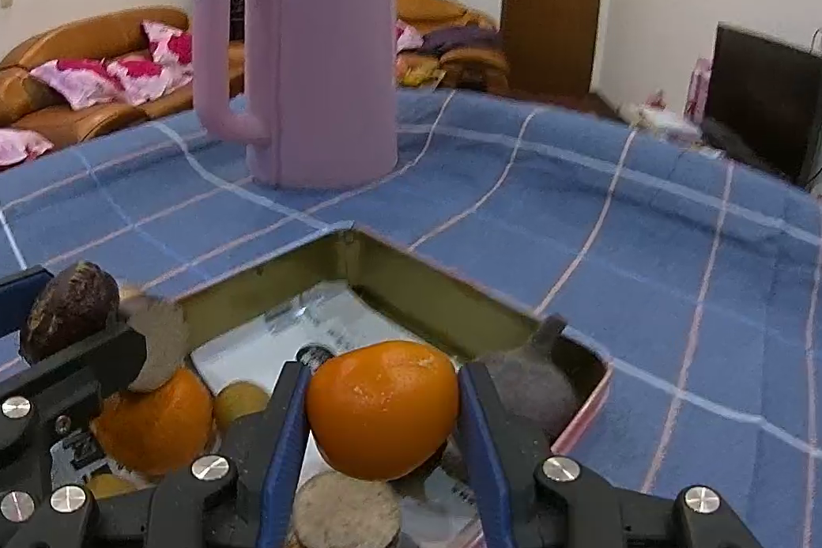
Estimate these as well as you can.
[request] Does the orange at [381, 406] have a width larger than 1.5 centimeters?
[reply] yep
